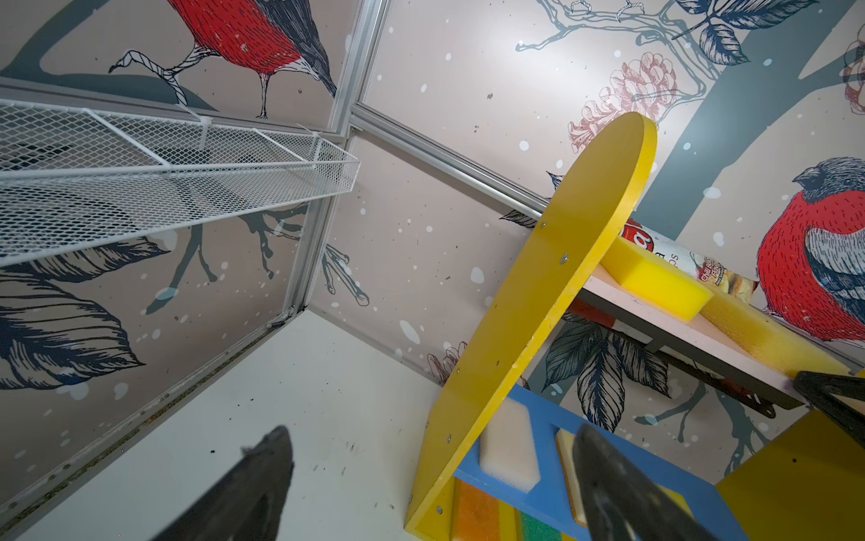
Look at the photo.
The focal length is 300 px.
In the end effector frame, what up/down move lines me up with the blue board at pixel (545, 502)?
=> It's 0.328 m down.
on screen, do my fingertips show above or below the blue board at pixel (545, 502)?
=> In the photo, the fingertips are above the blue board at pixel (545, 502).
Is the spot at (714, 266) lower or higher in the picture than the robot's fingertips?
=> The spot at (714, 266) is higher in the picture.
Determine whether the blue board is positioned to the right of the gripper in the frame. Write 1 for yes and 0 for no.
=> 1
